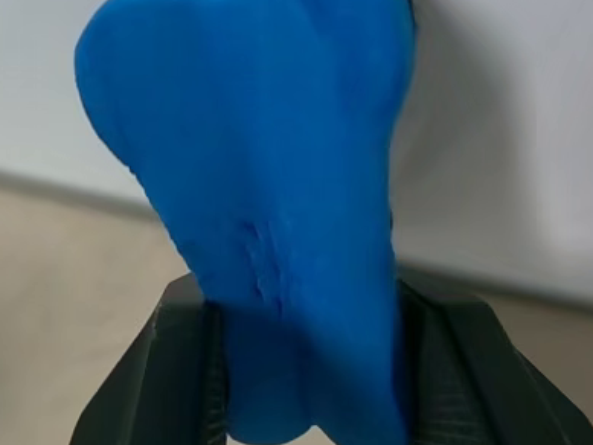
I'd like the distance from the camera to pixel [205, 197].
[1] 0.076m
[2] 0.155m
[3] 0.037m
1
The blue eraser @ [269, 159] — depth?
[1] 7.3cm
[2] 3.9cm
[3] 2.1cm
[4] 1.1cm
1
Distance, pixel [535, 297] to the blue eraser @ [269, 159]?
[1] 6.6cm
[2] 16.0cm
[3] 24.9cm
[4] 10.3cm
1
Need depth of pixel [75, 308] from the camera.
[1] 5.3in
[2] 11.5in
1
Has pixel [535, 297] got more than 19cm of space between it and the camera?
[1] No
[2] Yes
1
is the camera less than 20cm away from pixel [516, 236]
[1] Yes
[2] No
1
